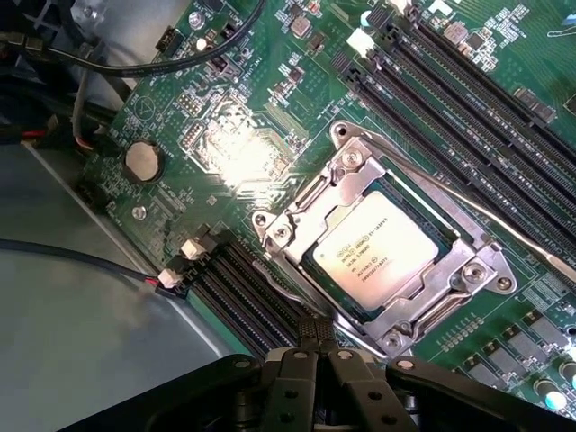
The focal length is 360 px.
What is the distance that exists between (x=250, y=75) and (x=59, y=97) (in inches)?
4.61

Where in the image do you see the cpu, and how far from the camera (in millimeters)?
(377, 253), 150 millimeters

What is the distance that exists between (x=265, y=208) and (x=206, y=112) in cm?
5.5

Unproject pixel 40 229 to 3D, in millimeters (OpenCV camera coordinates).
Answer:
(-112, 4, 159)

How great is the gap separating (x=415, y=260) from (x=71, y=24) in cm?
21.9

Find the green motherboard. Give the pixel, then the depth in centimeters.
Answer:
[244,100], 16.5 centimeters

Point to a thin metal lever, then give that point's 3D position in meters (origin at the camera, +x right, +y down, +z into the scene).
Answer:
(504, 224), at (0.086, 0.002, 0.140)

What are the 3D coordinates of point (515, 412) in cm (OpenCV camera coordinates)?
(4.9, 4.1, 7.5)

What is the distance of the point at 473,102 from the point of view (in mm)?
138

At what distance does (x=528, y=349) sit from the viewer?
139 mm

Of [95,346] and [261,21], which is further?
[261,21]

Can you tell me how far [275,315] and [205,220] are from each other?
5.8cm

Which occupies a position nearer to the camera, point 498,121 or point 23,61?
point 498,121

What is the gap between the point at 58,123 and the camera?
0.156 m

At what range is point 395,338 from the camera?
154mm

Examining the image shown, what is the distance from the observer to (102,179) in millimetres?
193

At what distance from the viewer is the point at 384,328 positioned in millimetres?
154

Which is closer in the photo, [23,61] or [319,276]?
[319,276]

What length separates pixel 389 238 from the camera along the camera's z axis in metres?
0.148

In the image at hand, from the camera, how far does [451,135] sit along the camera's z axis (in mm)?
140
